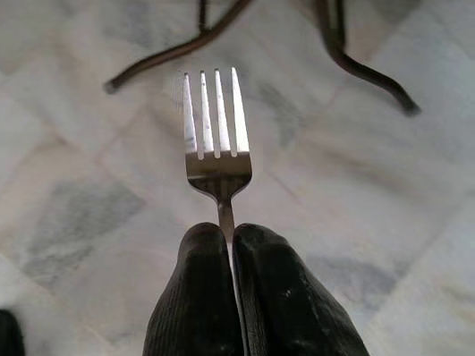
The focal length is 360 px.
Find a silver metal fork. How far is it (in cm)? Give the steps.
Position in the image: (218, 167)
Endpoints: (185, 161), (249, 153)
Apparent size = √((249 - 185)² + (161 - 153)²) = 64 px
Actual size ≈ 2.2 cm
Distance from the camera = focal length · actual size / apparent size = 360 · 2.2 / 64 = 12.4 cm
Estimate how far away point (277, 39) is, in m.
0.852
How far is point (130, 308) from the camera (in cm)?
67.6
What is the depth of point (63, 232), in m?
0.711
